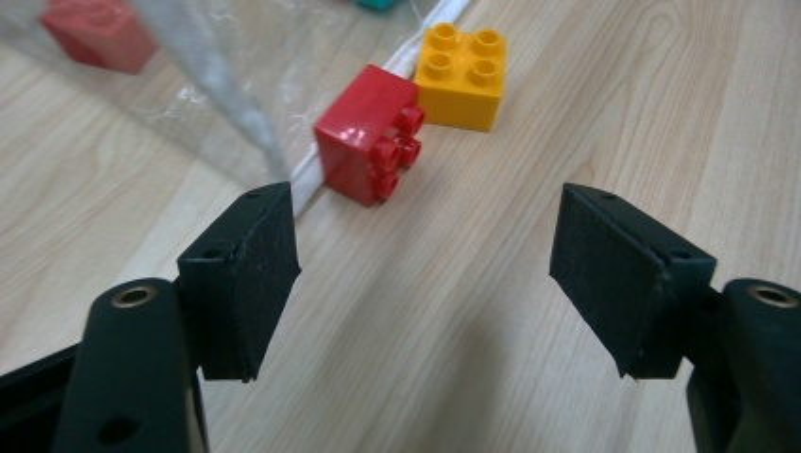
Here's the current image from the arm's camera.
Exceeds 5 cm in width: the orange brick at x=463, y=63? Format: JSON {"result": false}
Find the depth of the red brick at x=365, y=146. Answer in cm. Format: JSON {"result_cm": 11.8}
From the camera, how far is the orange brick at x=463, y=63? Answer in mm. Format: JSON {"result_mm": 151}
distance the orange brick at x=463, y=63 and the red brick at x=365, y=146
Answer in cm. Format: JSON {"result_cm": 6.0}
